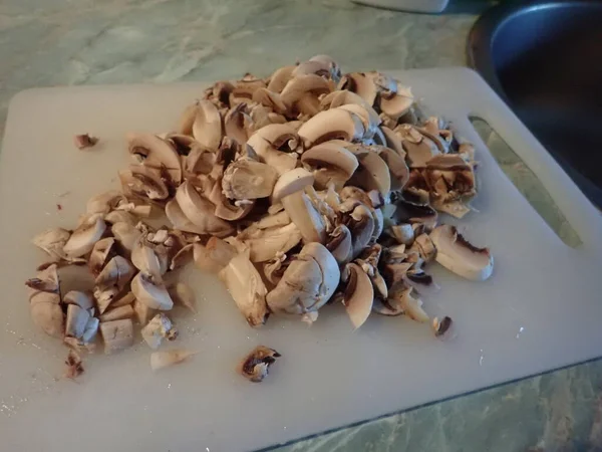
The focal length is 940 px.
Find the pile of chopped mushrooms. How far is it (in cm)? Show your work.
Pixel: (271, 212)
Endpoints: (30, 280), (472, 156)
Apparent span = √((472 − 30)² + (280 − 156)²) = 459 px
Physical span ≈ 23.5 cm
Distance from the camera = focal length × physical span ÷ apparent span = 940 × 23.5 ÷ 459 = 48.1 cm
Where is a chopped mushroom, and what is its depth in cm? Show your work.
Pixel: (258, 364)
Endpoints: (243, 376), (274, 350)
Apparent span = √((274 − 243)² + (376 − 350)²) = 40 px
Physical span ≈ 1.9 cm
Distance from the camera = focal length × physical span ÷ apparent span = 940 × 1.9 ÷ 40 = 44.6 cm
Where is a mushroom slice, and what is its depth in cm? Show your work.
Pixel: (246, 288)
Endpoints: (233, 257), (261, 324)
Apparent span = √((261 − 233)² + (324 − 257)²) = 73 px
Physical span ≈ 3.6 cm
Distance from the camera = focal length × physical span ÷ apparent span = 940 × 3.6 ÷ 73 = 46.4 cm
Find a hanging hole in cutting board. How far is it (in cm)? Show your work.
Pixel: (526, 182)
Endpoints: (472, 116), (577, 246)
Apparent span = √((577 − 472)² + (246 − 116)²) = 167 px
Physical span ≈ 10.0 cm
Distance from the camera = focal length × physical span ÷ apparent span = 940 × 10.0 ÷ 167 = 56.3 cm
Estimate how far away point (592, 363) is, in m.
0.48
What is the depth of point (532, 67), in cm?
70.9
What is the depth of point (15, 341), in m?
0.45
